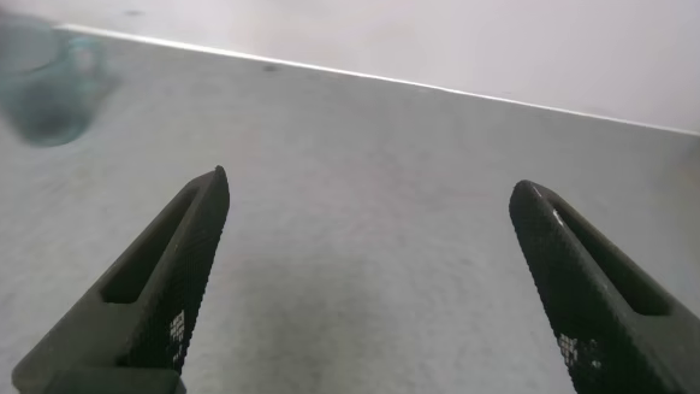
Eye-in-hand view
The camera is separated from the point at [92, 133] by forty-five centimetres.
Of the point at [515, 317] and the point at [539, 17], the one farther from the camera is the point at [539, 17].
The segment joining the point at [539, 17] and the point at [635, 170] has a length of thirty-five centimetres.
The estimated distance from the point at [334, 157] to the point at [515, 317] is thirty centimetres.
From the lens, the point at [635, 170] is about seventy-four centimetres away.
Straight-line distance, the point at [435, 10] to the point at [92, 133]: forty-nine centimetres.
